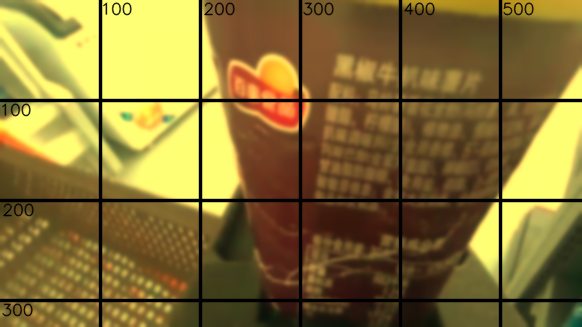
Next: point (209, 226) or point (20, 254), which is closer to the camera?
Pretty sure it's point (209, 226).
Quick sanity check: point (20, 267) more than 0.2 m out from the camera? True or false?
true
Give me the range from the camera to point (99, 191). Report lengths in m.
Somewhere near 0.300 m.
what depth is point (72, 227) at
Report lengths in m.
0.355 m or so.
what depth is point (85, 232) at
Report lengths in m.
0.347 m, roughly.
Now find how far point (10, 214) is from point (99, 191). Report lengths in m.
Looks like 0.175 m.
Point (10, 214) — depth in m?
About 0.389 m from the camera.
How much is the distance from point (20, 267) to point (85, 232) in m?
It comes to 0.073 m.
